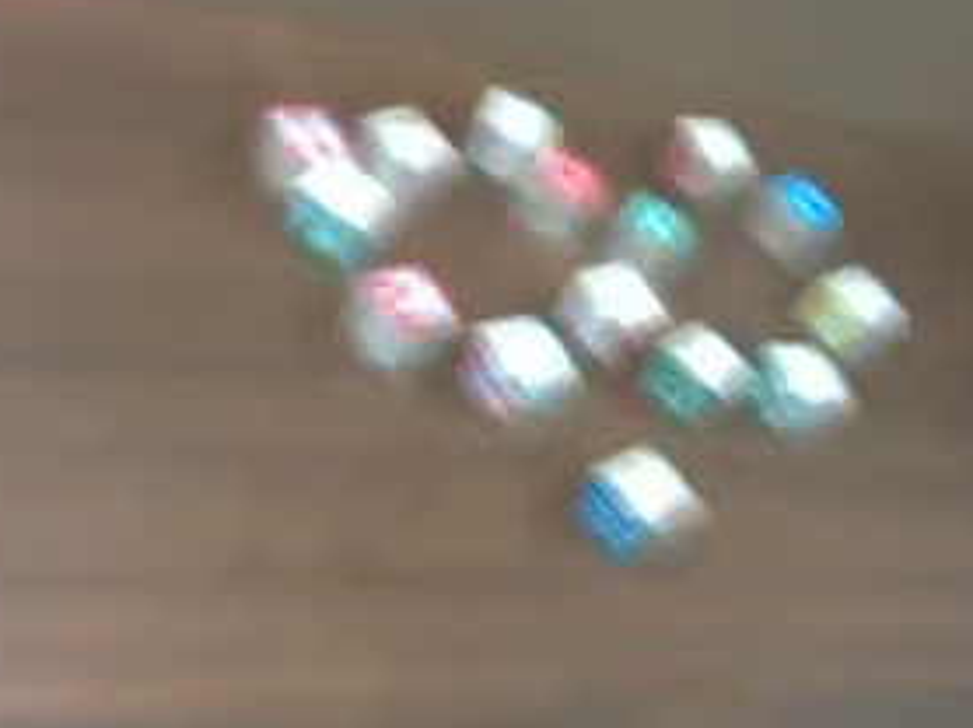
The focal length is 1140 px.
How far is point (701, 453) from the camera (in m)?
0.533
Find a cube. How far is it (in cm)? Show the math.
Position in the image: (645, 509)
Endpoints: (594, 537), (678, 474)
Apparent span = sqrt((678 - 594)**2 + (537 - 474)**2) = 105 px
Real span ~ 4.5 cm
Depth = focal length * real span / apparent span = 1140 * 4.5 / 105 = 48.9 cm
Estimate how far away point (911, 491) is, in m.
0.568
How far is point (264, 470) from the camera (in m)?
0.445
